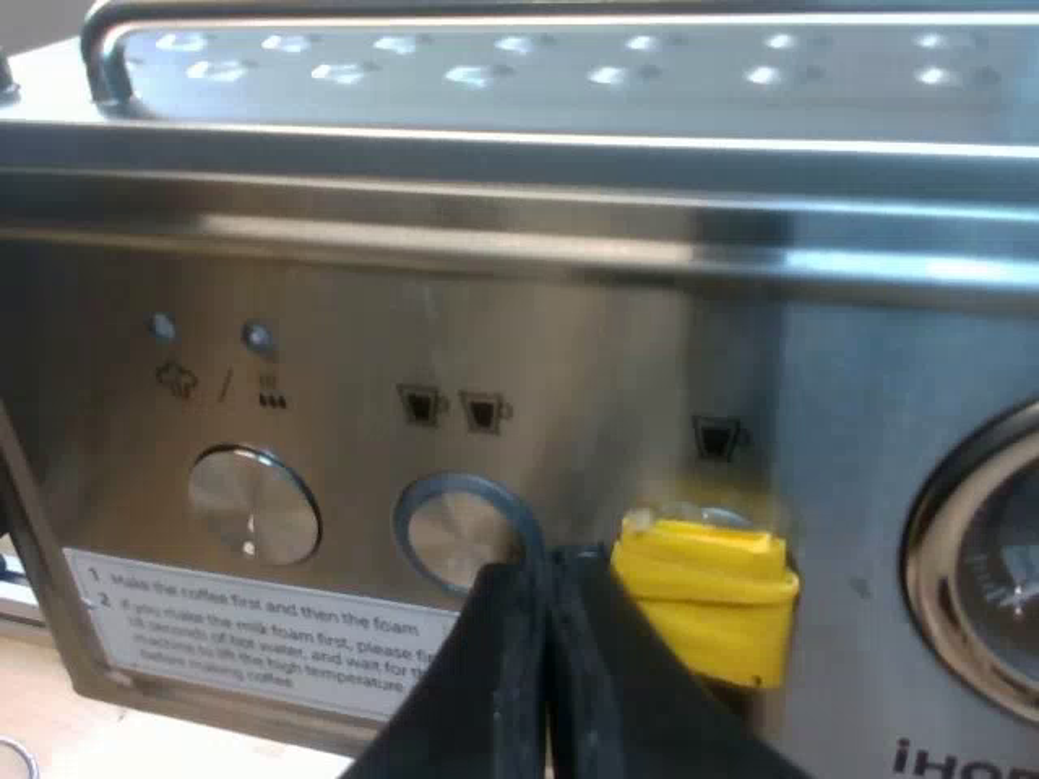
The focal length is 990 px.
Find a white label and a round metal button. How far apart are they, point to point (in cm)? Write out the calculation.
White label: at (309, 648), depth: about 15.0 cm
Round metal button: at (257, 507), depth: about 13.4 cm
Offset across the image: about 2.3 cm
Depth offset = 15.0 - 13.4 = 1.6 cm
Straight-line distance = sqrt(offset across the image^2 + depth offset^2) = sqrt(2.3^2 + 1.6^2) = 2.8 cm
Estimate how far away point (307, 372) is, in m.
0.121
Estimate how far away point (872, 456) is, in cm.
10.9
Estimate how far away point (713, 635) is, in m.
0.120
